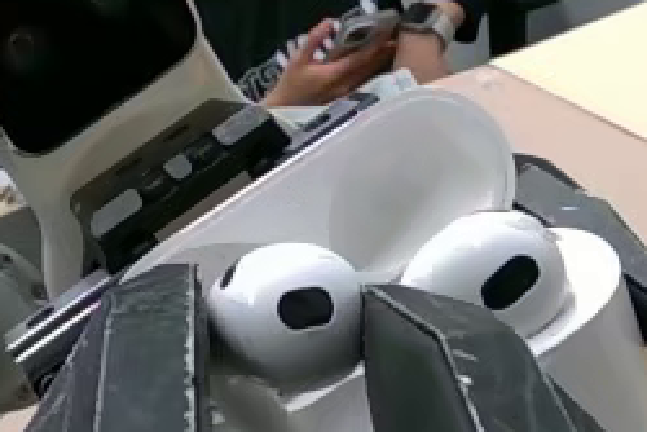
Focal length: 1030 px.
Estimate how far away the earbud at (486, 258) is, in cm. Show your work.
Real size ≈ 1.8 cm
Edge pixels: (433, 235), (569, 294)
Size in the image = √((569 − 433)² + (294 − 235)²) = 148 px
Distance = focal length × real size / size in the image = 1030 × 1.8 / 148 = 12.5 cm
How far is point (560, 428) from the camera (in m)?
0.07
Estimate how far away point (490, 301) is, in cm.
12.6
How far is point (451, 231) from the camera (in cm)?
13.4
